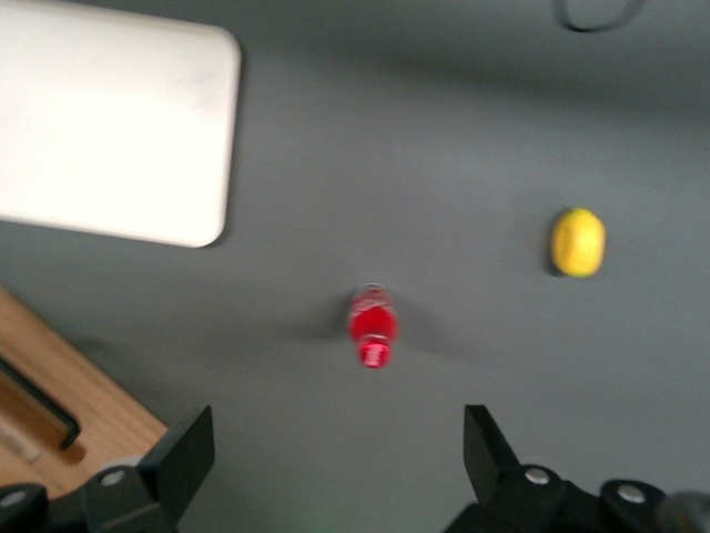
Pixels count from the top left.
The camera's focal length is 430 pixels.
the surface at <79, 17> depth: 20.4 inches
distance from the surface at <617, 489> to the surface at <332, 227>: 19.4 inches
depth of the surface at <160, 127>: 21.3 inches
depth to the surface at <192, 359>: 23.6 inches
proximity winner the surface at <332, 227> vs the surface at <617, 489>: The surface at <617, 489>
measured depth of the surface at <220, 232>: 22.2 inches
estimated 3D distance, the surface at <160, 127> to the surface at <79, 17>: 6.2 inches
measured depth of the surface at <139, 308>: 23.1 inches
